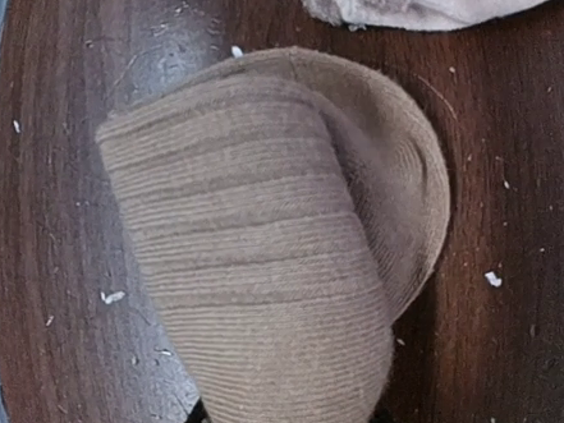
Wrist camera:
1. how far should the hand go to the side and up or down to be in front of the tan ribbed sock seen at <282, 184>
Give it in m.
Pointing the fingers straight at the tan ribbed sock seen at <282, 184> calls for a shift of 0.002 m left and 0.058 m up.
